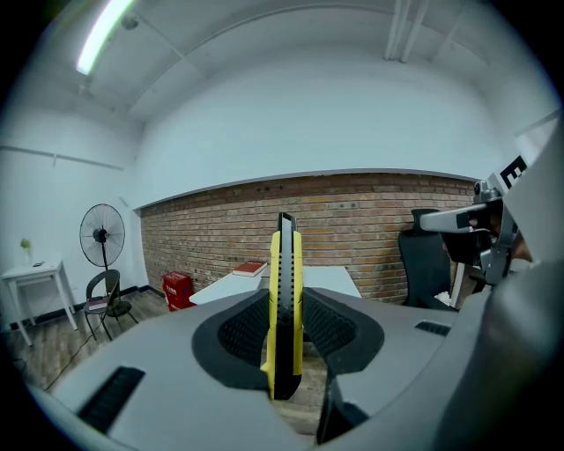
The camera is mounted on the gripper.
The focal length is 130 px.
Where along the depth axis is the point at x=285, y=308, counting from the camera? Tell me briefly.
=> 0.102 m from the camera.
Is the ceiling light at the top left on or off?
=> On
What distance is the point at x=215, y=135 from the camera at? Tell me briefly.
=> Roughly 0.986 m.
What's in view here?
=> A standing fan, a small white side table with a plant, chairs, a red box, white tables, a brick and white wall, and a yellow and black object at the gripper.
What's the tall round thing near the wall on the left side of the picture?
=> It's a black pedestal fan.
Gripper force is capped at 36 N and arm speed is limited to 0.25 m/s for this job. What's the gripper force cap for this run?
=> The gripper force is capped at 36 N.
